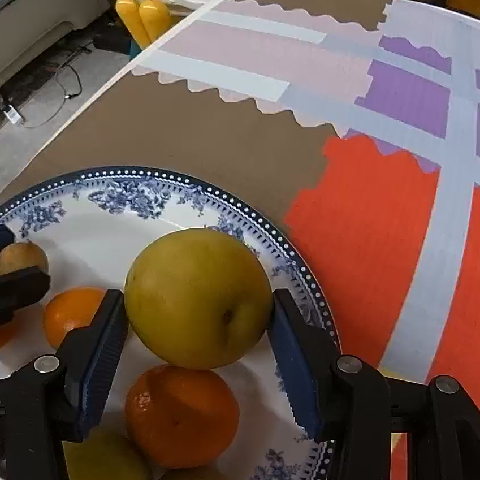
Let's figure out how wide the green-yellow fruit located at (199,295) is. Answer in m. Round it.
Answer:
0.05
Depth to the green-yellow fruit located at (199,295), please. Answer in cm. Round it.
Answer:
10
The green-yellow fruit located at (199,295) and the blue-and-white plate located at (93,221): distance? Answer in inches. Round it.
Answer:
4
